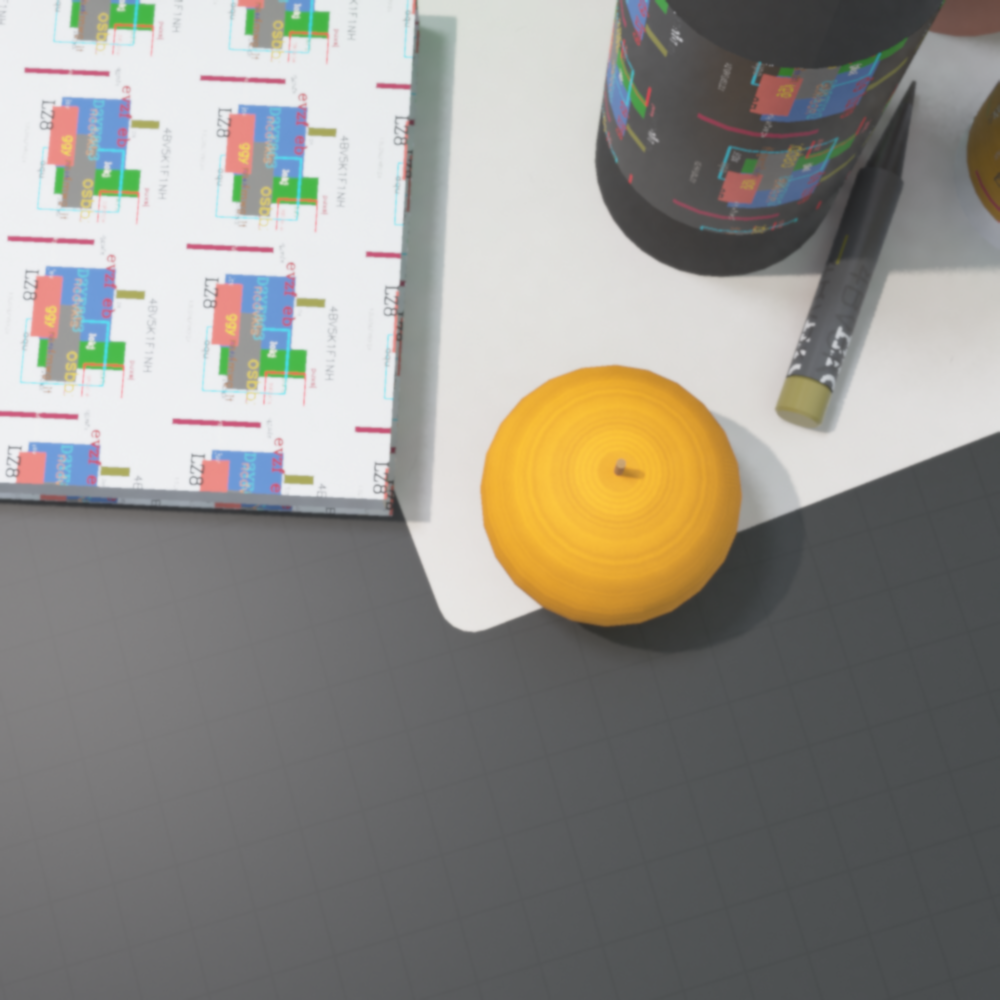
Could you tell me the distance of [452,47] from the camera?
0.543 m

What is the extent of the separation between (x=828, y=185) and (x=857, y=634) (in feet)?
0.434

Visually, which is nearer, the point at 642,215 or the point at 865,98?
the point at 865,98

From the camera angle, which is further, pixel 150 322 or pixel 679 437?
pixel 150 322

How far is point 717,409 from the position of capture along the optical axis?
0.522 metres

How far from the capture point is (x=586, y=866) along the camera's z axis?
0.498 meters

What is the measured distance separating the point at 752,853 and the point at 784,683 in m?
0.050

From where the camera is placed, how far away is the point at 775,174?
0.445 metres

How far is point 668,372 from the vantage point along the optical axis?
52.4 centimetres

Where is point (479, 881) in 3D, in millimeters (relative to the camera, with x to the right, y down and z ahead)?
(-6, 110, 497)

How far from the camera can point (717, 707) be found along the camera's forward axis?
506 millimetres

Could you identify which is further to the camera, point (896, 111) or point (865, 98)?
point (896, 111)

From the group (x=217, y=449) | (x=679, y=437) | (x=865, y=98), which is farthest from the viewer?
(x=217, y=449)

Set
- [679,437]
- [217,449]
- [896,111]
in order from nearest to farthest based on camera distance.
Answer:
1. [679,437]
2. [217,449]
3. [896,111]

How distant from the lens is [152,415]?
49.3 centimetres

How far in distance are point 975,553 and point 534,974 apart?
0.588 feet

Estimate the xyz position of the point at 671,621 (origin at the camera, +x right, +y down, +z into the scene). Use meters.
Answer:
(0.051, 0.036, 0.511)

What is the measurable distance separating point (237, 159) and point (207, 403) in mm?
74

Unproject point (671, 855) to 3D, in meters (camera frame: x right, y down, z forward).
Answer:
(0.049, 0.103, 0.499)

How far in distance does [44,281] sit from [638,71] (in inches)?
7.31

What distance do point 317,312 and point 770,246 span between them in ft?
0.439

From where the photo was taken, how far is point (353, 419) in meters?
0.493

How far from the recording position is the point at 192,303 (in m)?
0.499
